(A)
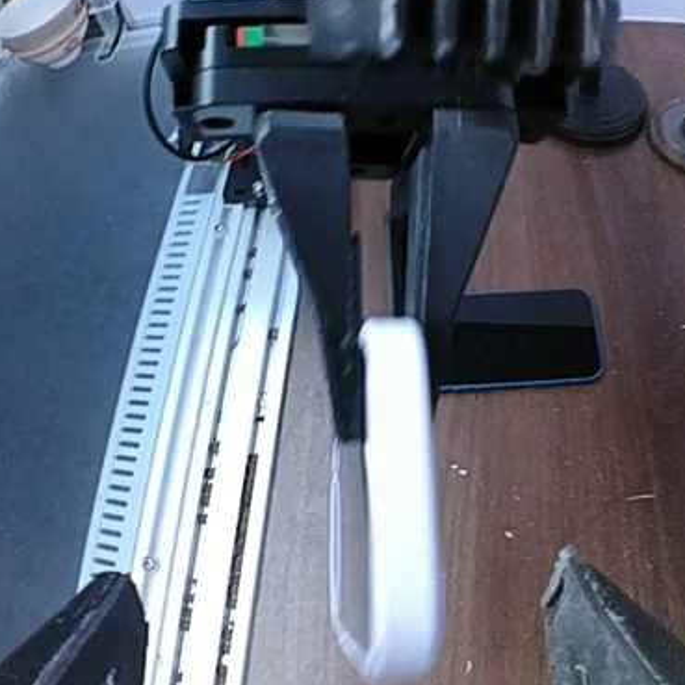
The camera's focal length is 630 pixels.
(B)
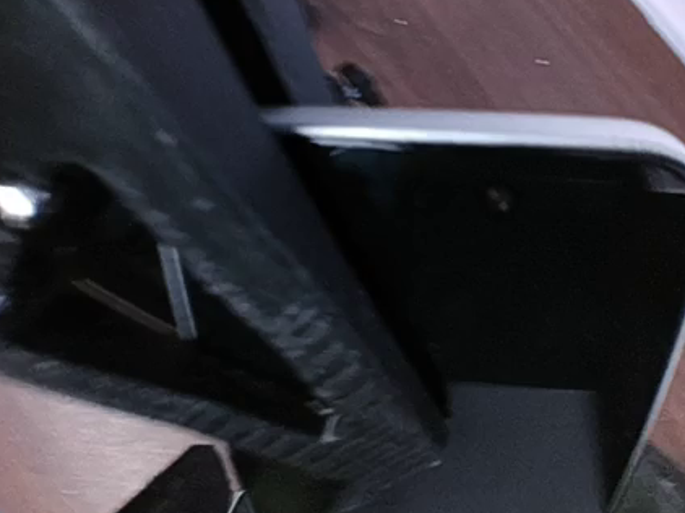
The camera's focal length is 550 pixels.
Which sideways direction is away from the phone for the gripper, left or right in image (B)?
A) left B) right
A
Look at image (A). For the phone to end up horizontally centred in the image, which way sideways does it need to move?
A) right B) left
B
